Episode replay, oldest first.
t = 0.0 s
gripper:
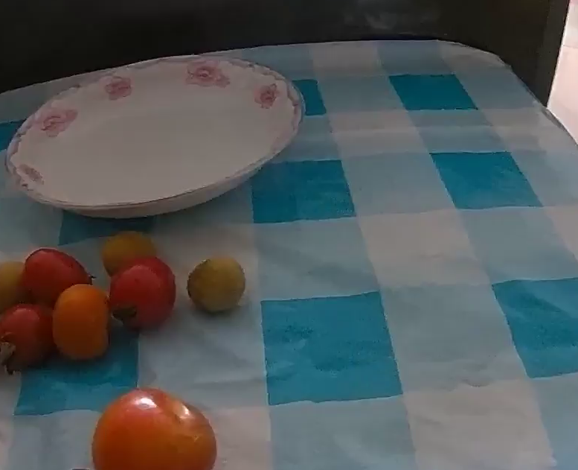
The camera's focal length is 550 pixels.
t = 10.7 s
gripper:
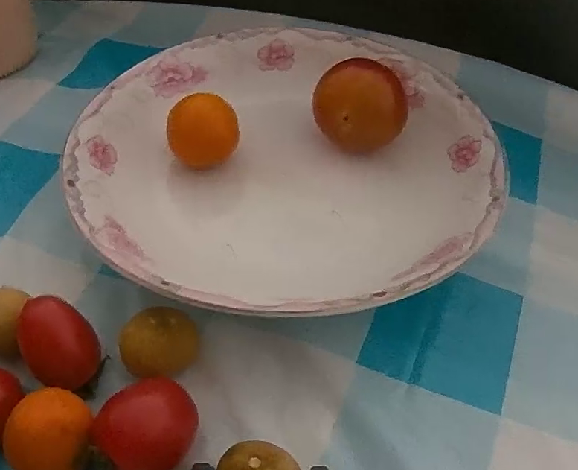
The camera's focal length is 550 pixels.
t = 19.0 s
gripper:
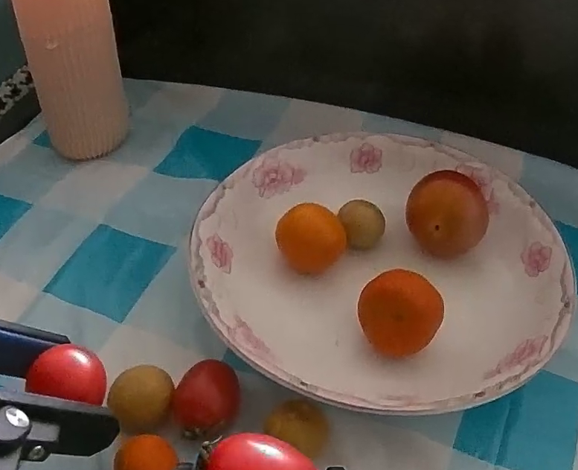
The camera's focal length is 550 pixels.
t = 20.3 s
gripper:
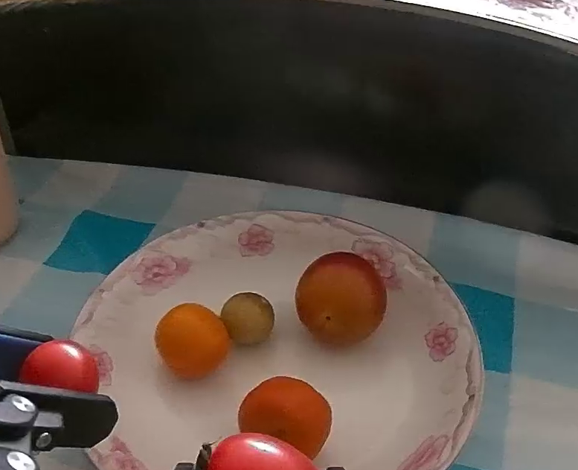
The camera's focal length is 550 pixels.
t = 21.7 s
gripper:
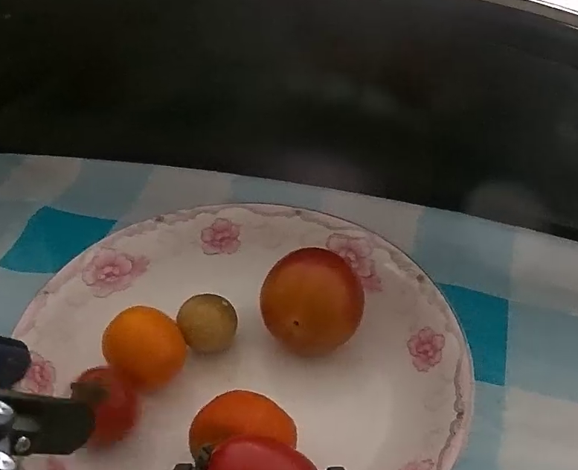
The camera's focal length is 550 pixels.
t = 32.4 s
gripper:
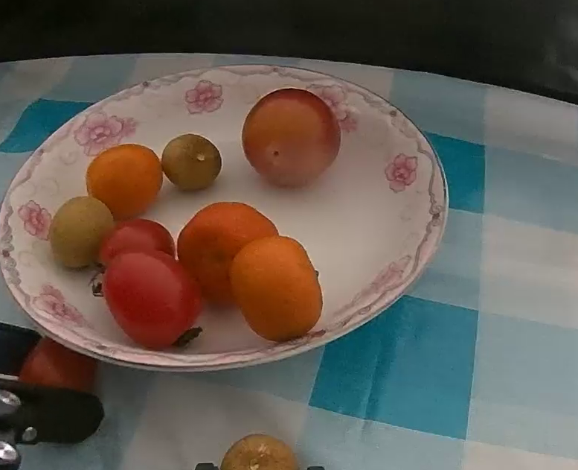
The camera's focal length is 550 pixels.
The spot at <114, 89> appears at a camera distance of 13.3 inches.
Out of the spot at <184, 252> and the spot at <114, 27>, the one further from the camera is the spot at <114, 27>.
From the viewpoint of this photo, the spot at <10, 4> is 13.7 inches away.
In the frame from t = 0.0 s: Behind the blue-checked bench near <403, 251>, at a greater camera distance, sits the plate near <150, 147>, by 2.8 inches.
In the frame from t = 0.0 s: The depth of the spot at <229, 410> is 8.3 inches.
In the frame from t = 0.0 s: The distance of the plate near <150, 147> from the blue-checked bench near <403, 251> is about 6.9 inches.
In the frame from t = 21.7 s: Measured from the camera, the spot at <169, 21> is 11.1 inches away.
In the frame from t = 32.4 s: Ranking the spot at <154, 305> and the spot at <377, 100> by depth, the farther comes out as the spot at <377, 100>.
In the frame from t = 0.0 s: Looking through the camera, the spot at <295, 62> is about 17.3 inches away.
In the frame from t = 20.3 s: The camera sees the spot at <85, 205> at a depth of 14.4 inches.
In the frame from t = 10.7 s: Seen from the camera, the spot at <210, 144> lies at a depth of 9.1 inches.
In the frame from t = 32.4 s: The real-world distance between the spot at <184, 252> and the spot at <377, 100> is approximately 4.8 inches.
